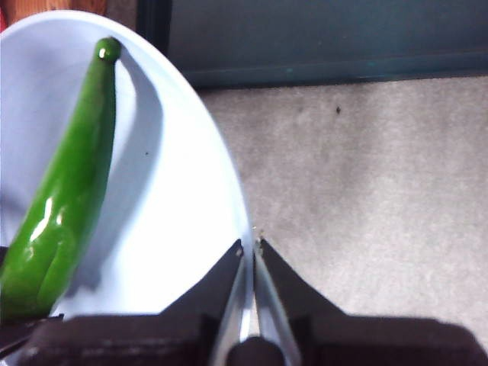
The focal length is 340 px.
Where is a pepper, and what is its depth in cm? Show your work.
Position in the image: (69, 191)
Edge pixels: (16, 318), (114, 90)
Size in the image = √((114 - 16)² + (318 - 90)²) = 248 px
Real size ≈ 11.3 cm
Distance from the camera = focal length × real size / size in the image = 340 × 11.3 / 248 = 15.5 cm
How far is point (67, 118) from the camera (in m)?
0.176
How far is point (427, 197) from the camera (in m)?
0.191
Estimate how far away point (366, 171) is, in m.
0.205
